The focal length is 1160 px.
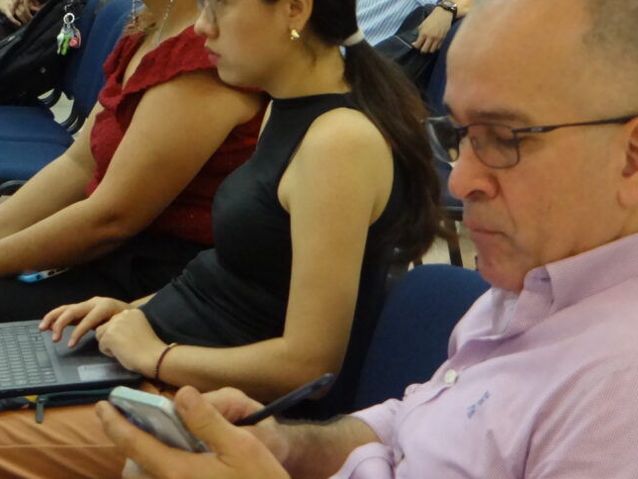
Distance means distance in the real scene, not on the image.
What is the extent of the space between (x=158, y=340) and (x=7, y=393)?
0.76 feet

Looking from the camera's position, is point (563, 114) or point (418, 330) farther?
point (418, 330)

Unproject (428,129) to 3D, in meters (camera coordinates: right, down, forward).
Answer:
(0.12, -0.12, 1.22)

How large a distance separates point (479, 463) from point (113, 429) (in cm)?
35

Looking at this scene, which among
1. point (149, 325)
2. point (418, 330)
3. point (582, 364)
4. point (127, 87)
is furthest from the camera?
point (127, 87)

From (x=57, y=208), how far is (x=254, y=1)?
0.93 meters

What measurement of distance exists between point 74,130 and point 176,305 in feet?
7.30

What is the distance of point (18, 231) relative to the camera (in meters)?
2.40

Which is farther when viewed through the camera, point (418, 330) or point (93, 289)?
point (93, 289)

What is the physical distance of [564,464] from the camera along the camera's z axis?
950 mm

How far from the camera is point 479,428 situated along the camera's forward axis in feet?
3.52

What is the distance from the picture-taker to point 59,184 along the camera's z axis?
8.02 feet

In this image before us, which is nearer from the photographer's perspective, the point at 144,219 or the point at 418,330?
the point at 418,330

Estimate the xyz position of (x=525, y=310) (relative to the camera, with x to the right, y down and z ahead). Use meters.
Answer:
(0.20, 0.07, 1.10)

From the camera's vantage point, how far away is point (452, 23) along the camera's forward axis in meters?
3.76

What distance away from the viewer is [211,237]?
2096mm

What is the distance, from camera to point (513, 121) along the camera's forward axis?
106cm

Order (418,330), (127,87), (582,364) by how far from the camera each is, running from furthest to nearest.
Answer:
(127,87) > (418,330) > (582,364)

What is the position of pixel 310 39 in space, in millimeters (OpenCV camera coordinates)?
(-13, -298, 1723)

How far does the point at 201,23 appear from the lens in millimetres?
1762

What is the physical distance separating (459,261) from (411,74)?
89 cm

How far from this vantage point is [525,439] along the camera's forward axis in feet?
3.33

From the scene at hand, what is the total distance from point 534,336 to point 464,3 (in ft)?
9.97
